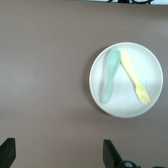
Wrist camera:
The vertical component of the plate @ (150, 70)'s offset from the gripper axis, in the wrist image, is 10 centimetres up.
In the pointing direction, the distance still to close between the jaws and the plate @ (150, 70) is 26 centimetres.
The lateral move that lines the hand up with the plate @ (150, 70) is 24 centimetres to the right.
